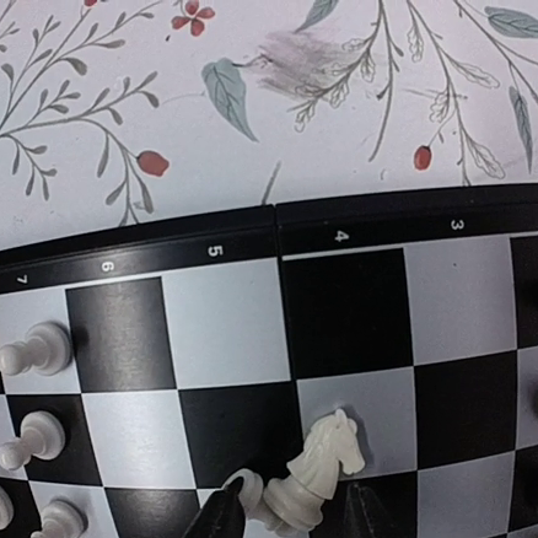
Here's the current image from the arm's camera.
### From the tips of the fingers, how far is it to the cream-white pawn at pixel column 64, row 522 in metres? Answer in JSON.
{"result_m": 0.078}

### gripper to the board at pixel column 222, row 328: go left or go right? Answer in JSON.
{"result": "left"}

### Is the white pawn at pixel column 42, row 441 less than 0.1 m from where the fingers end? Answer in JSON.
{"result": true}

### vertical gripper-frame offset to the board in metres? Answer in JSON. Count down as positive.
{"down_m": -0.032}

